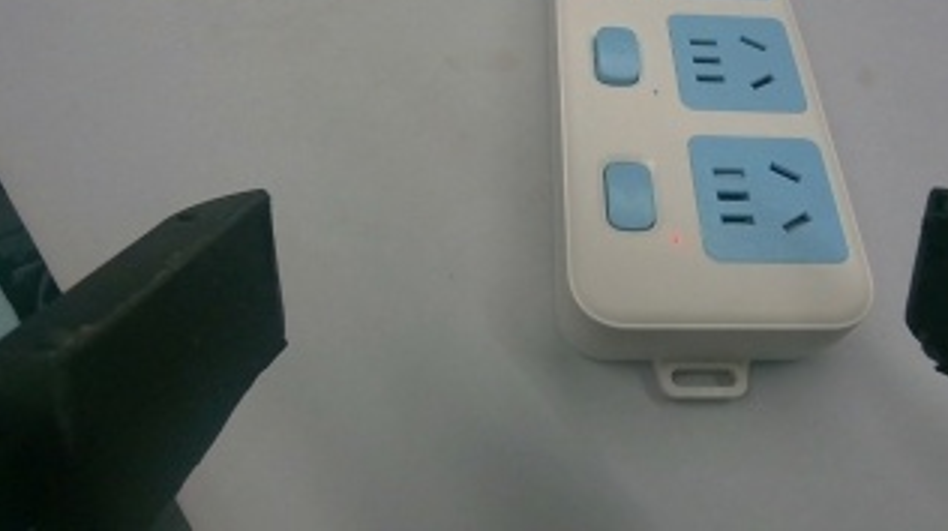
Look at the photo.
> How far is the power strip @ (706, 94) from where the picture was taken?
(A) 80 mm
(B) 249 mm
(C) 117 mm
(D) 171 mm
D
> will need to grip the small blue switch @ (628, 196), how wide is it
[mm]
11 mm.
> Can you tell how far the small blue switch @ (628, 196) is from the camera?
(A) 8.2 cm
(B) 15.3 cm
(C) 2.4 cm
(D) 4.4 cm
B
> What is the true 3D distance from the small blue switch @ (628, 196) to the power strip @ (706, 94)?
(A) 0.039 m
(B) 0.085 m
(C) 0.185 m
A
